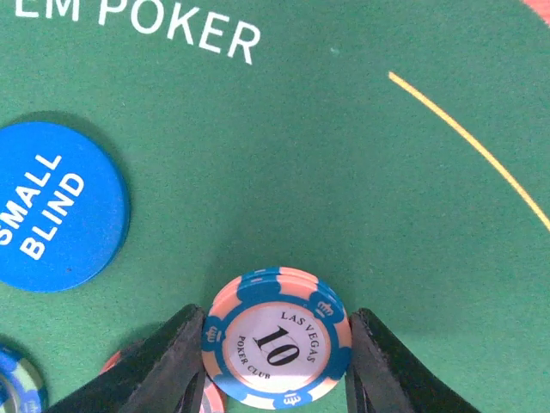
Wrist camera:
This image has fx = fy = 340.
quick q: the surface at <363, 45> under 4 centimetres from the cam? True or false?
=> false
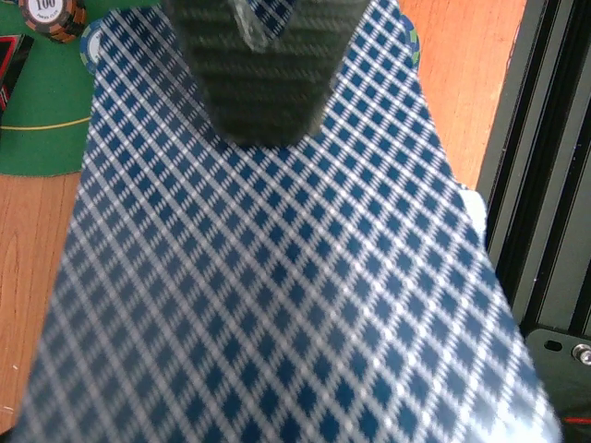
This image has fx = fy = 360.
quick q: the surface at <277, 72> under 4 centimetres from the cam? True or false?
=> false
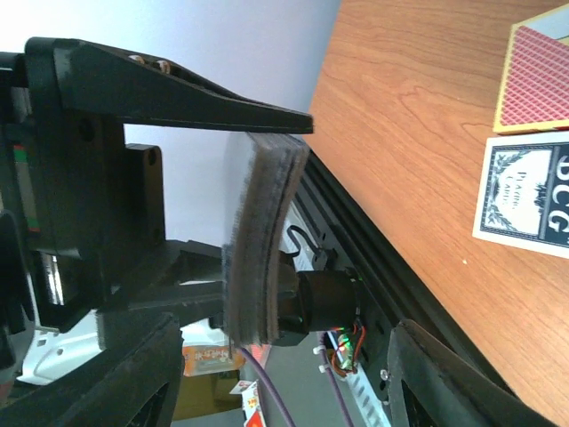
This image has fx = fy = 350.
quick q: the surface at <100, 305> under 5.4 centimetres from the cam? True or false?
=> false
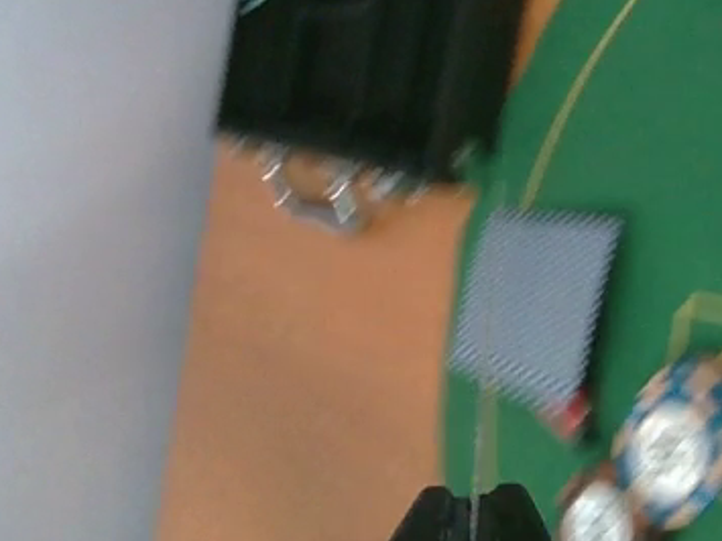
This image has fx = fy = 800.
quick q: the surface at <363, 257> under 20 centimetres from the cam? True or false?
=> false
